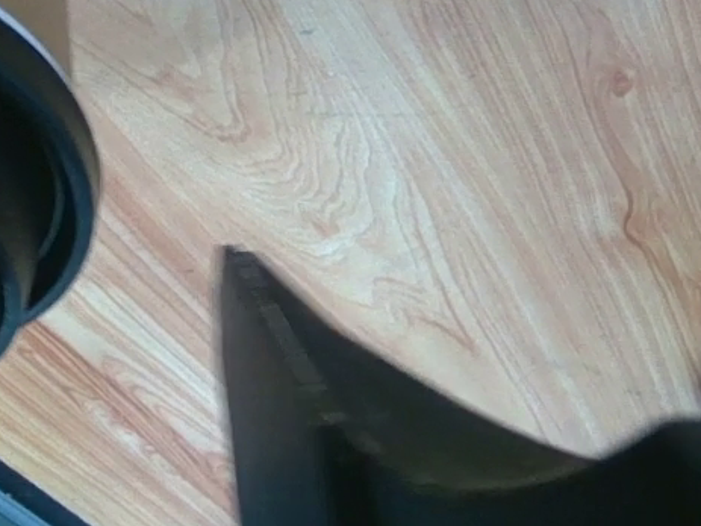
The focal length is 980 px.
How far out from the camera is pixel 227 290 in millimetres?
137

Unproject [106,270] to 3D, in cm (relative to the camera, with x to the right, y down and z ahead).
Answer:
(-7.8, 0.3, 31.0)

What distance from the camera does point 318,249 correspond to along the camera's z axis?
1.033ft

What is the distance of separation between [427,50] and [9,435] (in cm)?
22.7

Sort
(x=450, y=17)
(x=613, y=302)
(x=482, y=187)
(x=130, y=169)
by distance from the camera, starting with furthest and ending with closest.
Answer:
(x=613, y=302) → (x=482, y=187) → (x=130, y=169) → (x=450, y=17)

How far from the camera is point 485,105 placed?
279 millimetres

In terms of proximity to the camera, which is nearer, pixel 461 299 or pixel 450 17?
pixel 450 17

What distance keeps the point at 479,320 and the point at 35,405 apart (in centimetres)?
16.3

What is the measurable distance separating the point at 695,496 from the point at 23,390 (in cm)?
34.3

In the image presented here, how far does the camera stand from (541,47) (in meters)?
0.266

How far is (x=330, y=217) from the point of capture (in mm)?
304

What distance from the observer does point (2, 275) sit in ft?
0.456

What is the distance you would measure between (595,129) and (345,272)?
8.6cm

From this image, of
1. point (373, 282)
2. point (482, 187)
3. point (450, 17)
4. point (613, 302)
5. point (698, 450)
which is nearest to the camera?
point (698, 450)

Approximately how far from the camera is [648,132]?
0.970 feet

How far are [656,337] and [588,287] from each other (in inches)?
1.59

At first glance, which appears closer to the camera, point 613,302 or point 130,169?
point 130,169

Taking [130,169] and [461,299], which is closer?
[130,169]

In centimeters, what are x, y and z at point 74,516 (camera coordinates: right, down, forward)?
(-12.2, 11.3, 43.2)

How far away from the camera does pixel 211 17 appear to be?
0.241 meters

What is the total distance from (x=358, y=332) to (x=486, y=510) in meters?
0.301

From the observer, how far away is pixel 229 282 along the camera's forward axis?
0.131 meters

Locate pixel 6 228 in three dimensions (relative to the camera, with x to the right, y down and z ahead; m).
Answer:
(-0.049, -0.005, 0.134)
